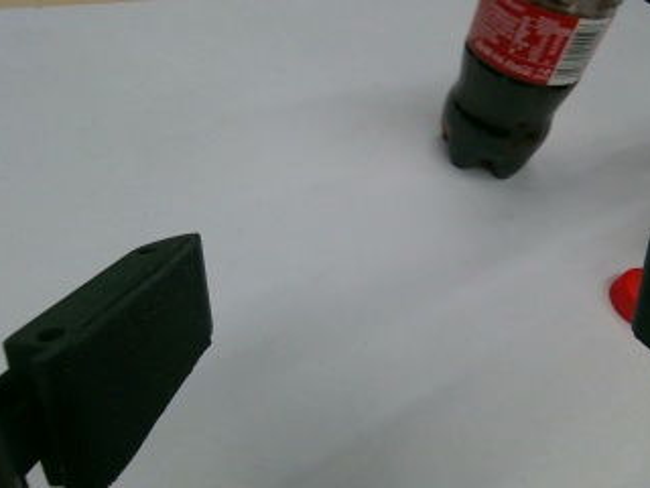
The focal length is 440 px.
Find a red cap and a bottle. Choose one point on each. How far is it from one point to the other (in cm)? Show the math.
Red cap: pixel (626, 283), depth ≈ 21.9 cm
Bottle: pixel (533, 37), depth ≈ 20.5 cm
Difference across the image ≈ 12.7 cm
Depth difference = 21.9 − 20.5 = 1.4 cm
Distance = √(difference across the image² + depth difference²) = √(12.7² + 1.4²) = 12.8 cm
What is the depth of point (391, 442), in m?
0.16
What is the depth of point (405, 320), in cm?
19.4
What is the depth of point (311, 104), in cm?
27.6
